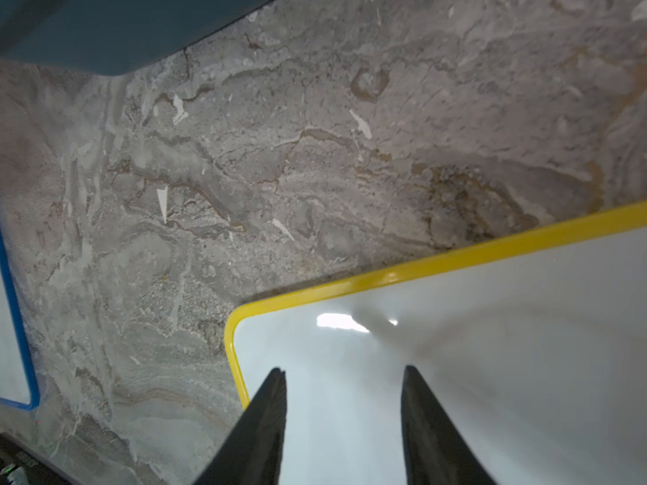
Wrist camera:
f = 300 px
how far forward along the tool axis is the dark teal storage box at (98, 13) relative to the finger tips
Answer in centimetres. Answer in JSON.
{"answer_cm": 5.5}
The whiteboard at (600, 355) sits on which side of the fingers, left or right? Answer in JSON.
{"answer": "right"}
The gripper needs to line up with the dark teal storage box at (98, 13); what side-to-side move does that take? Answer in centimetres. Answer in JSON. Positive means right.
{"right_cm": -8.5}
